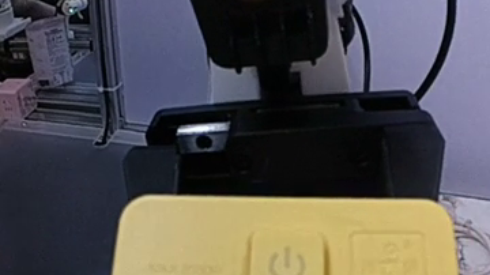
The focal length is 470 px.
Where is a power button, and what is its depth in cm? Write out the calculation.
Pixel: (289, 260)
Opposite edges: (251, 268), (324, 268)
Span in the image = 324 - 251 = 73 px
True span ~ 1.1 cm
Depth = focal length * true span / span in the image = 470 * 1.1 / 73 = 7.1 cm
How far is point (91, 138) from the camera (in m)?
0.738
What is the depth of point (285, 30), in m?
0.128
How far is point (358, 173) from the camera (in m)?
0.151
